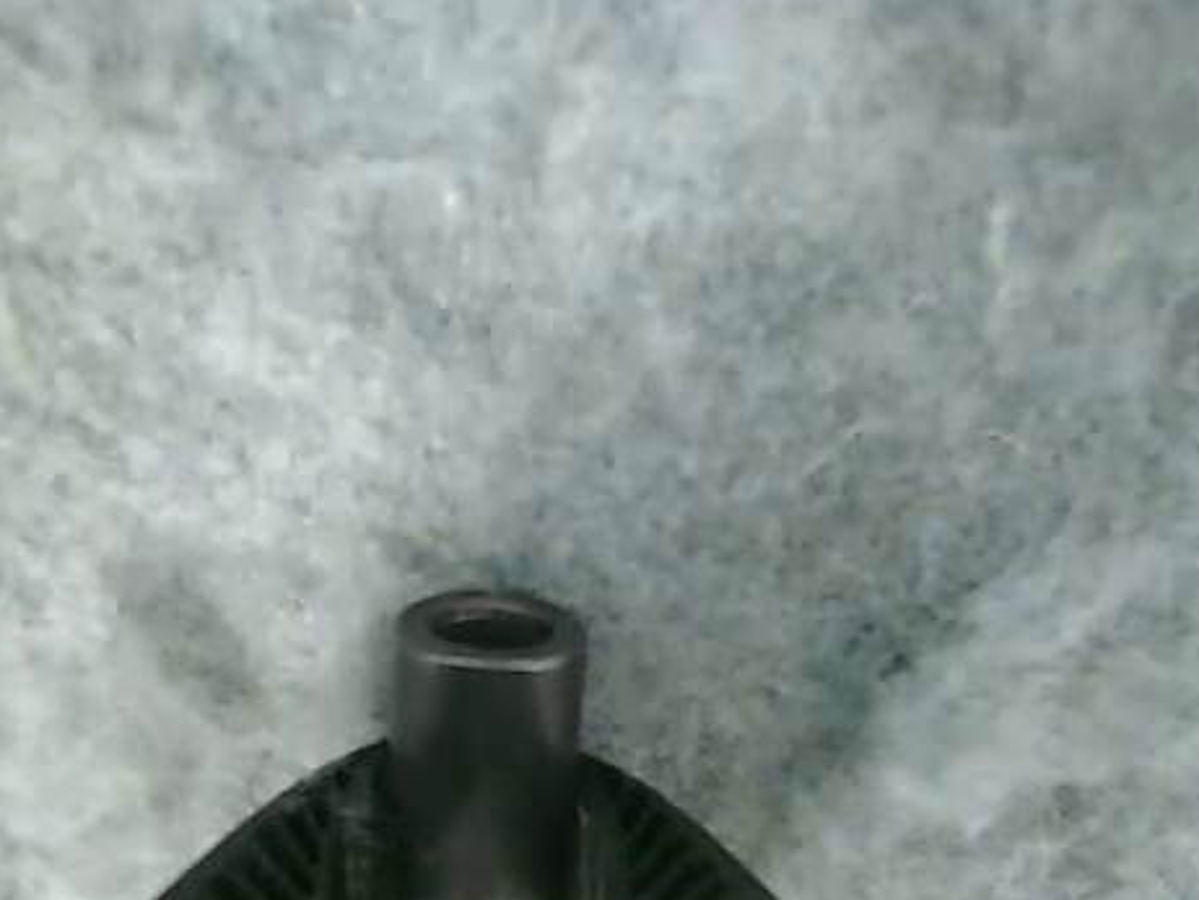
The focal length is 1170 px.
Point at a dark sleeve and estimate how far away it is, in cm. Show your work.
Position in the image: (486, 758)
Edge pixels: (393, 785), (577, 785)
Span in the image = 577 - 393 = 184 px
True span ≈ 1.7 cm
Distance = focal length × true span / span in the image = 1170 × 1.7 / 184 = 10.8 cm
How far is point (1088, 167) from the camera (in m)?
0.101
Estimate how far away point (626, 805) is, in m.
0.112
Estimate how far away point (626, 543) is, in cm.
11.4
